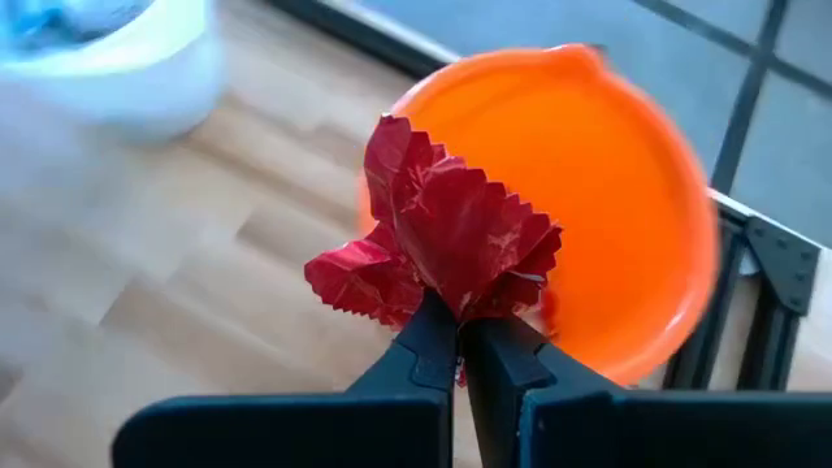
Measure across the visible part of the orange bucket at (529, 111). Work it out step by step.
Physical size ≈ 16.1 cm
Edge pixels: (488, 53), (685, 336)
Apparent size = √((685 − 488)² + (336 − 53)²) = 345 px
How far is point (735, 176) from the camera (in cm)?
141.6
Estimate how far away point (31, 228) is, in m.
0.291
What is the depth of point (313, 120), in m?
0.338
